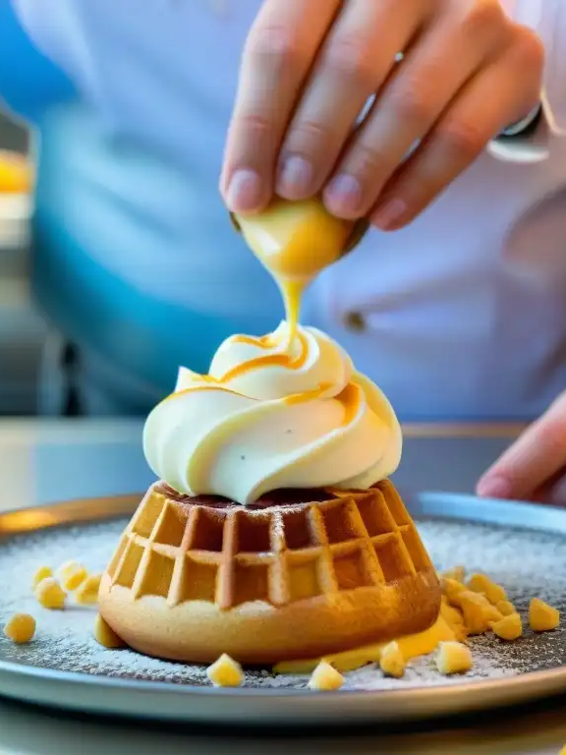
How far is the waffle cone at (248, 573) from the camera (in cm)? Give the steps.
Endpoints: (97, 590), (440, 586)
True size ≈ 9.6 cm
Apparent size = √((440 - 97)² + (590 - 586)²) = 343 px
Focal length ≈ 1510 px
Distance from the camera = focal length × true size / apparent size = 1510 × 9.6 / 343 = 42.3 cm
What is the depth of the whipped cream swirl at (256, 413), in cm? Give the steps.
Endpoints: (143, 426), (400, 426)
True size ≈ 7.6 cm
Apparent size = 400 - 143 = 257 px
Distance from the camera = focal length × true size / apparent size = 1510 × 7.6 / 257 = 44.7 cm
